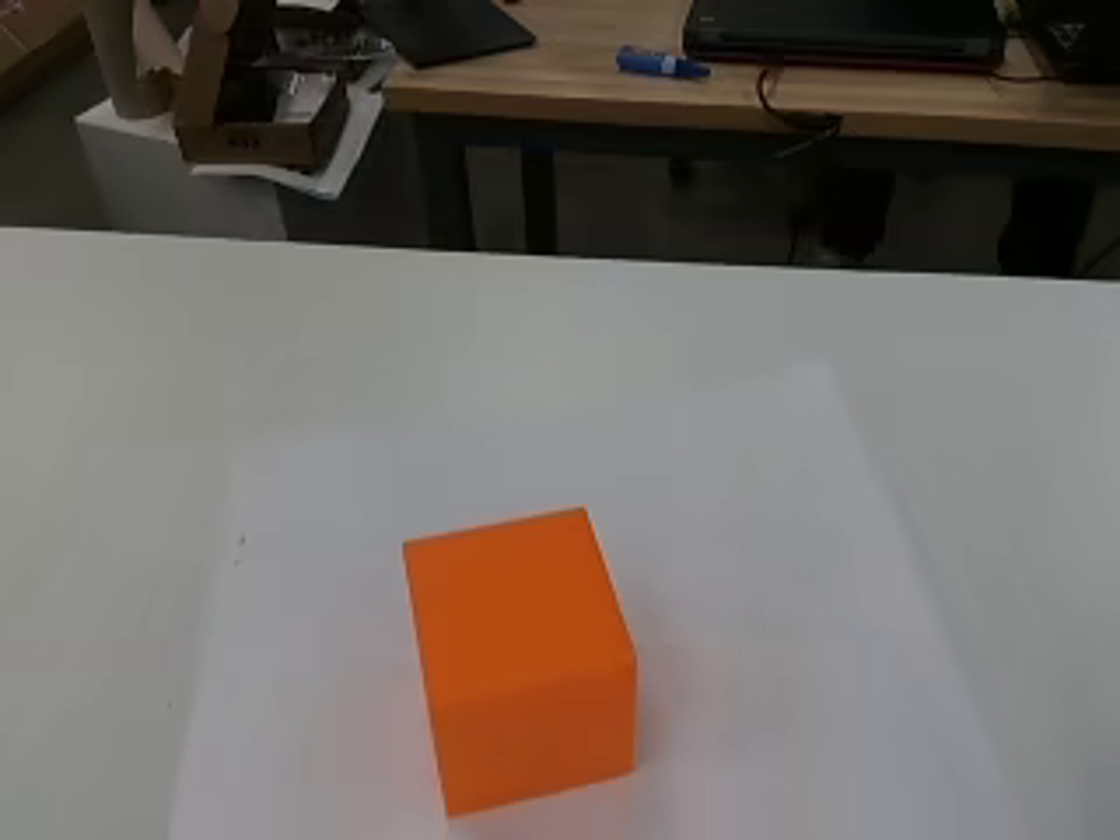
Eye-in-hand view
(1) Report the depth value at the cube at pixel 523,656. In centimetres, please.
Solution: around 41.9 centimetres
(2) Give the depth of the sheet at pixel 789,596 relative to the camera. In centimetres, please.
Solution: around 53.6 centimetres
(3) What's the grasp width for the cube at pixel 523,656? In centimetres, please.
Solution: around 8.2 centimetres
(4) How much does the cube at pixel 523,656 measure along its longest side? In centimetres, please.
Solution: around 11.8 centimetres
